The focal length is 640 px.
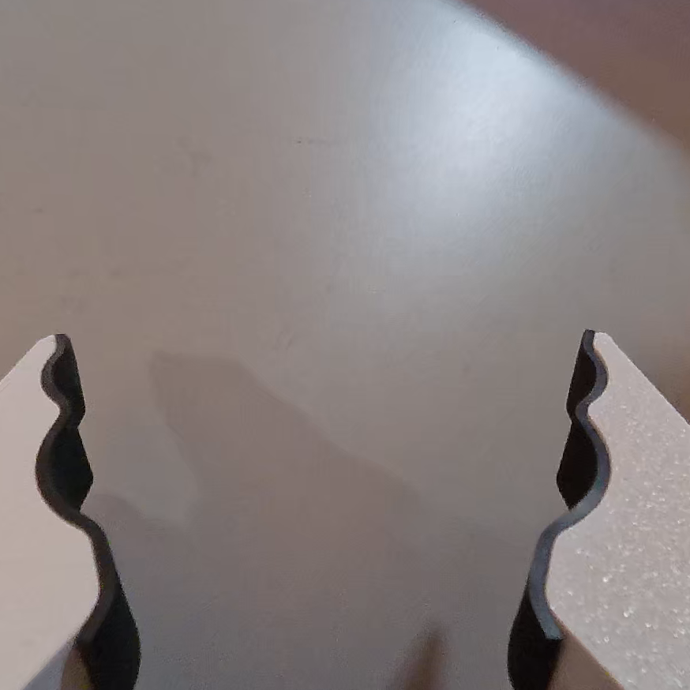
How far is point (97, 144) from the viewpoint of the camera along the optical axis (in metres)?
0.209

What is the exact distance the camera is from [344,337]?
19.4 cm

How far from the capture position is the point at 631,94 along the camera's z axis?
10.80 inches

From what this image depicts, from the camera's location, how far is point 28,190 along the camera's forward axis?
7.70 inches

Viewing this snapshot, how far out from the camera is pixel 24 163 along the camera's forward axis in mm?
200

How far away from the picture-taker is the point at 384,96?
9.64 inches

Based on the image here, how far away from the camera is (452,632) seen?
15.9 cm

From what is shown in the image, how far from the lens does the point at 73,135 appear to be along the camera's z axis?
209 millimetres
